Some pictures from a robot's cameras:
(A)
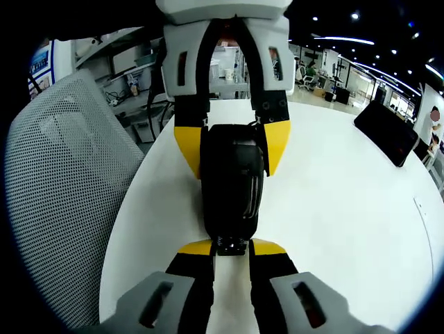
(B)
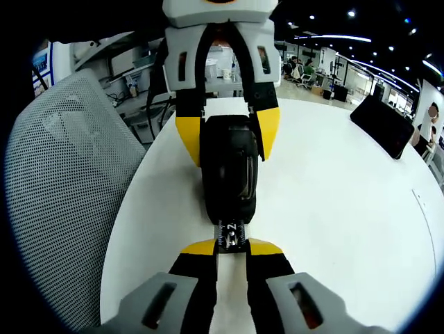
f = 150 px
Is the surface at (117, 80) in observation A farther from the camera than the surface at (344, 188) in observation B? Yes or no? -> Yes
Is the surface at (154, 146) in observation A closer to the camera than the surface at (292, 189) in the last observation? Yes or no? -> No
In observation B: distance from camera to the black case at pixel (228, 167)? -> 11 cm
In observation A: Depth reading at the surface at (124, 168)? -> 19 cm
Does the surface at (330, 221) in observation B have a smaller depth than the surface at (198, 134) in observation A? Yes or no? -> No
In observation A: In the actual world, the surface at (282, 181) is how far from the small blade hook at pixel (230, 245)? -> 11 cm
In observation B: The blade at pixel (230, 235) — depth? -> 12 cm
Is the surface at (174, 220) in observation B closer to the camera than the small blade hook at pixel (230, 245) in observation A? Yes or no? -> No
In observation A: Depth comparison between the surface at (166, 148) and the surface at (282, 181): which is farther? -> The surface at (166, 148)
